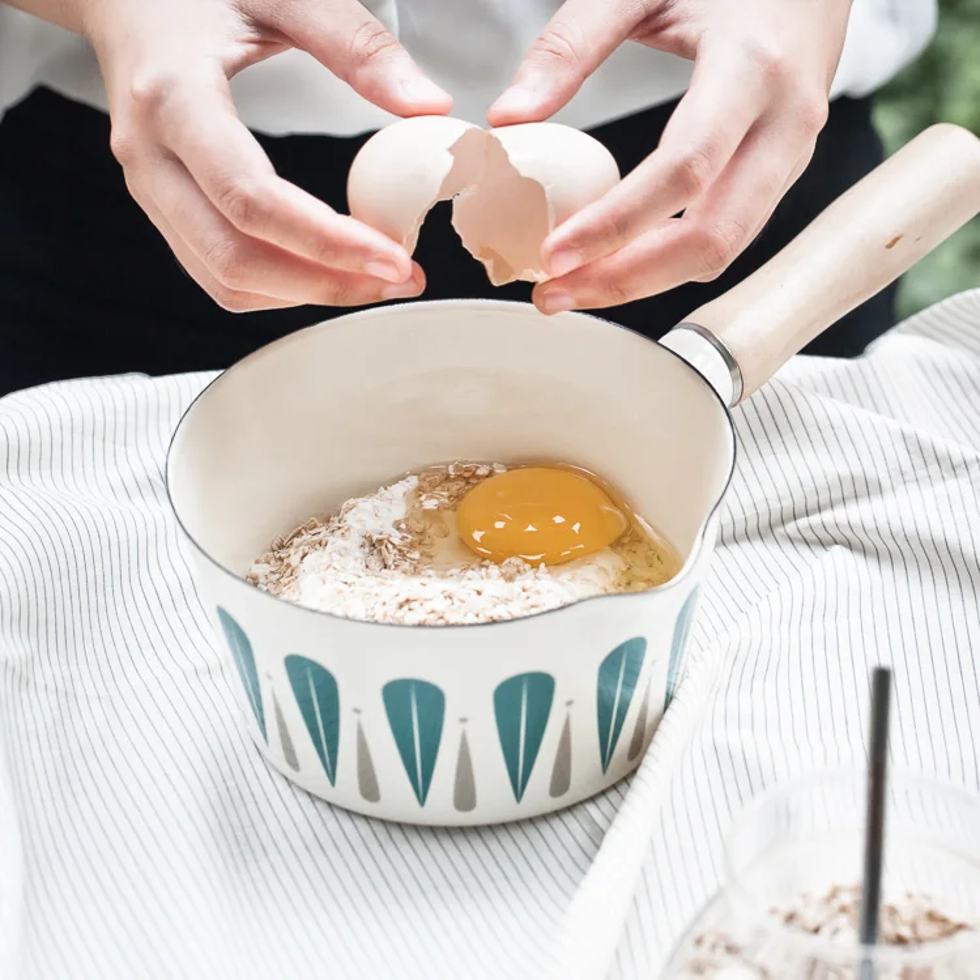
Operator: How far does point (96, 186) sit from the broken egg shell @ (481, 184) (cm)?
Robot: 20cm
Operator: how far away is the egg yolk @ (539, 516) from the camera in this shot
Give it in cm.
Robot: 51cm
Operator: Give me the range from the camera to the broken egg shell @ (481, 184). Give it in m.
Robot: 0.48m
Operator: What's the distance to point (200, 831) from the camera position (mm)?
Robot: 448mm
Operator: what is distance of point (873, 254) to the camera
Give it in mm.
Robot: 553mm
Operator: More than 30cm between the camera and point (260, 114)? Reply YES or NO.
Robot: YES
